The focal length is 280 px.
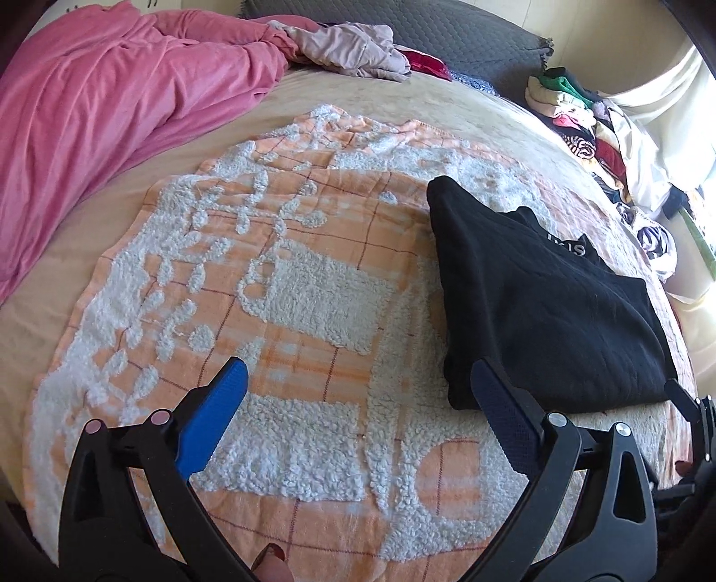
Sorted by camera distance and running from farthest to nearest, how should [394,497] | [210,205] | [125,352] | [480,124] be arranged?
[480,124]
[210,205]
[125,352]
[394,497]

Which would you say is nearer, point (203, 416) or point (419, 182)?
point (203, 416)

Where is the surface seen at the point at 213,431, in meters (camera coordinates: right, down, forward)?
(-0.048, 0.048, 0.074)

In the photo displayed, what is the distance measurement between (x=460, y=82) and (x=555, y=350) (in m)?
1.620

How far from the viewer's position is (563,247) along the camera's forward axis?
0.279 meters

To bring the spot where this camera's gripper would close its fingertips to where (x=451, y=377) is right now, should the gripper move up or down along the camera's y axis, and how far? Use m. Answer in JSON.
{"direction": "down", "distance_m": 0.024}

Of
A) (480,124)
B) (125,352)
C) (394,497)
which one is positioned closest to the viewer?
(394,497)

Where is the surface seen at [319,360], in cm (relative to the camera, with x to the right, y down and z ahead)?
(-2.4, 4.7, 17.0)

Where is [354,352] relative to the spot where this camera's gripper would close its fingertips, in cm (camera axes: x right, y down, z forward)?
(-0.2, 0.9, 4.7)

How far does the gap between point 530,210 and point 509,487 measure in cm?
31.6

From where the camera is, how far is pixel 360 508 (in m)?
0.113

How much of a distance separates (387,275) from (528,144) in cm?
76.3

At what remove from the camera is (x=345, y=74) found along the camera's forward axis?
29.59 inches

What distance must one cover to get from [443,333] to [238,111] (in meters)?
0.499

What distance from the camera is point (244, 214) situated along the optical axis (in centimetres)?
22.9

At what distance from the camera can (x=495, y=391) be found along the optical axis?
0.085m

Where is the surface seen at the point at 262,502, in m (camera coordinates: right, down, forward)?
(-0.049, 0.113, 0.104)

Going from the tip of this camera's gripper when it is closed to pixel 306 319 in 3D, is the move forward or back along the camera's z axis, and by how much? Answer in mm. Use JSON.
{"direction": "forward", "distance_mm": 54}

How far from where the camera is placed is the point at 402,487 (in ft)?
0.408

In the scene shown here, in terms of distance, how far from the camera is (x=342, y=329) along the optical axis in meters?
0.185

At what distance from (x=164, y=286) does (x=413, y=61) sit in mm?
1557

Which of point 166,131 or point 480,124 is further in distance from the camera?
point 480,124

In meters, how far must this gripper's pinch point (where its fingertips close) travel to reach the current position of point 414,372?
0.063

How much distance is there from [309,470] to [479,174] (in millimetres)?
428

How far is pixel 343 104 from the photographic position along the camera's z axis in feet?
1.629

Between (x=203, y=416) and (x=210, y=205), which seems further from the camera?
(x=210, y=205)

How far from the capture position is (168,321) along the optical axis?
0.542 feet
